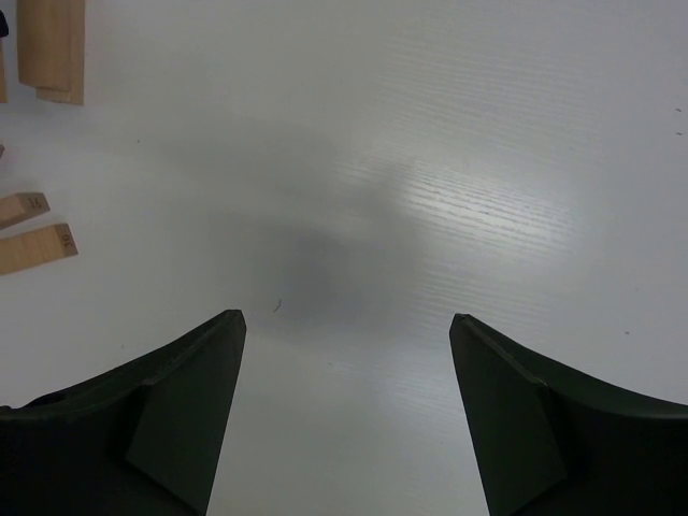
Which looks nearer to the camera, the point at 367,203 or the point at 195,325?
the point at 367,203

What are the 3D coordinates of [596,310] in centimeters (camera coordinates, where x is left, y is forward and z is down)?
(-17.1, 29.4, 3.3)

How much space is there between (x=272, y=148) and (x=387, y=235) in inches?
3.94

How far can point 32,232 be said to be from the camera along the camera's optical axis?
304mm

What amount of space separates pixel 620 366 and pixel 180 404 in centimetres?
31.1

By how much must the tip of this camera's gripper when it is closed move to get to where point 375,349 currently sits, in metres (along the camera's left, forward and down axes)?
(-0.020, 0.162, 0.042)

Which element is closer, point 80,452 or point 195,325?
point 80,452

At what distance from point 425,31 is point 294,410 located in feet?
0.931

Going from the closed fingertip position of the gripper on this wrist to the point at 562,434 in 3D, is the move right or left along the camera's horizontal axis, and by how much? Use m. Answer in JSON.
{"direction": "right", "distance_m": 0.038}

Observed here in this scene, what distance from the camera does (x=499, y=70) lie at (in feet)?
0.895

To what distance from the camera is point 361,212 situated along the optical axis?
11.63 inches

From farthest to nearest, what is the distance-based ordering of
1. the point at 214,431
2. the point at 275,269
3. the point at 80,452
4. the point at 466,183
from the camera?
the point at 275,269
the point at 466,183
the point at 214,431
the point at 80,452

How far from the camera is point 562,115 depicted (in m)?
0.274

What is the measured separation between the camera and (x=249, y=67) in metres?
0.285

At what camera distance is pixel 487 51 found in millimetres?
272

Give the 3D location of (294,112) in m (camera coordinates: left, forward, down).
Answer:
(0.039, 0.288, -0.103)

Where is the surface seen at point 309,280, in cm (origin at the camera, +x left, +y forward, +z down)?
(3.1, 30.7, 1.2)

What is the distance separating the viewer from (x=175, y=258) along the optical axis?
31.2 centimetres

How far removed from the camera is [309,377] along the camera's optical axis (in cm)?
31.9

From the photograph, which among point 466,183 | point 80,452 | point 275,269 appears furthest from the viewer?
point 275,269

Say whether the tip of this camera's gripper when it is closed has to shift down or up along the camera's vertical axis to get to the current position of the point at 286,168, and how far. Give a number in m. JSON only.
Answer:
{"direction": "up", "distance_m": 0.088}

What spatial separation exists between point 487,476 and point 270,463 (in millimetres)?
266

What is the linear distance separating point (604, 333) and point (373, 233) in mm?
178

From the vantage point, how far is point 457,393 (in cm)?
31.2

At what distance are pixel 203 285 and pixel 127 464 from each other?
0.825 ft

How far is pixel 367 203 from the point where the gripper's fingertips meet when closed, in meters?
0.159

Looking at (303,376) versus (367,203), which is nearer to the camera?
(367,203)
